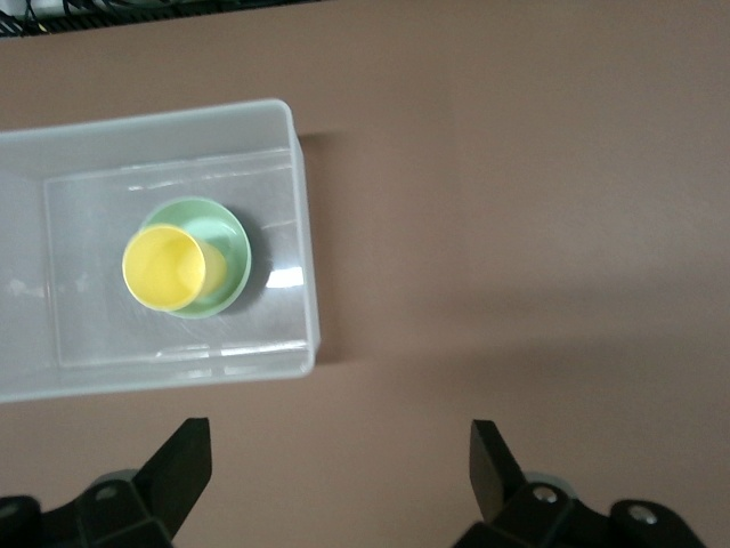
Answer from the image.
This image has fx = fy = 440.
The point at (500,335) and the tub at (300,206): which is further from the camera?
point at (500,335)
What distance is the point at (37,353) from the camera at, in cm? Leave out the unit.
46.7
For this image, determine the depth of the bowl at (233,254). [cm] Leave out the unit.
46.8
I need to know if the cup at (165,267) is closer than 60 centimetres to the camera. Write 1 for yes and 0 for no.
1
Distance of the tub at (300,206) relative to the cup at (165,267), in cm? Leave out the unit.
15.8
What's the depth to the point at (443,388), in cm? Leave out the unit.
46.6
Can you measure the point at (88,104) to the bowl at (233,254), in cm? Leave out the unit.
23.8
